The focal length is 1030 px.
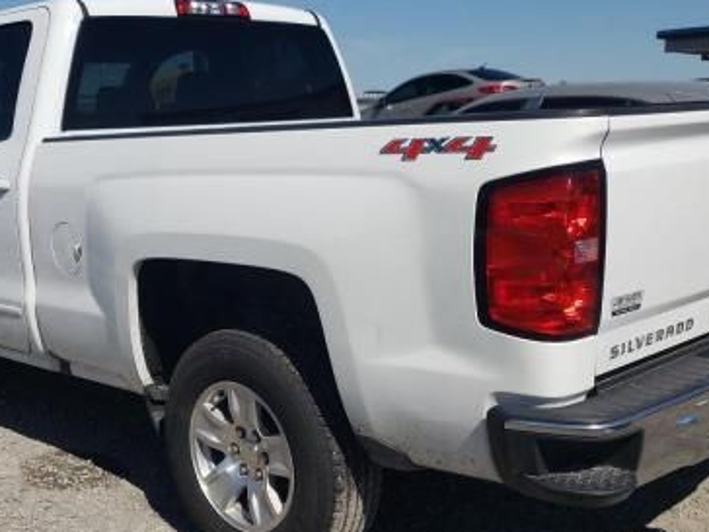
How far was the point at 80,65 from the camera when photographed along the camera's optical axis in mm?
4229

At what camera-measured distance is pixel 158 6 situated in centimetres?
459

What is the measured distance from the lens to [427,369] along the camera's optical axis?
2.80m

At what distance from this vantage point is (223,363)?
338cm

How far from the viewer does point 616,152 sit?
2671 millimetres

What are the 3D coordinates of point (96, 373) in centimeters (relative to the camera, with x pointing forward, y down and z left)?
(400, 42, 102)

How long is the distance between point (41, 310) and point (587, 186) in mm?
2362

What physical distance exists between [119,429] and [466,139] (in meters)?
3.04

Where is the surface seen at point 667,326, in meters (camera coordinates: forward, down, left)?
(2.97, 0.17, -0.87)

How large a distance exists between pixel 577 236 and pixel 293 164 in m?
0.89

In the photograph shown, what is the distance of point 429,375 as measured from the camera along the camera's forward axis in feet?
9.19

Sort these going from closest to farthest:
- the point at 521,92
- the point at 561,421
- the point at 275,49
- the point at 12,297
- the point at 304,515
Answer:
the point at 561,421 < the point at 304,515 < the point at 12,297 < the point at 275,49 < the point at 521,92

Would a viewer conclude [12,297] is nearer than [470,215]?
No

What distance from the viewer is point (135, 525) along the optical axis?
3948mm

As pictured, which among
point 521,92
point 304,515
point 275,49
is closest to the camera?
point 304,515

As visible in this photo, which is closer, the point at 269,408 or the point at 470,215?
the point at 470,215

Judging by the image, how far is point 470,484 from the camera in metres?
4.37

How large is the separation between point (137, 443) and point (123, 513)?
86 centimetres

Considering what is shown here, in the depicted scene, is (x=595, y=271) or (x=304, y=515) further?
(x=304, y=515)

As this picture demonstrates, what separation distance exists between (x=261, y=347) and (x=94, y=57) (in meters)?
1.71

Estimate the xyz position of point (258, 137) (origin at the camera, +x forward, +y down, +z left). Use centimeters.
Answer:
(319, -40, 30)

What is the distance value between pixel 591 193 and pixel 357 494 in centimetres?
124

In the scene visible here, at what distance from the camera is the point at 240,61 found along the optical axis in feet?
15.8
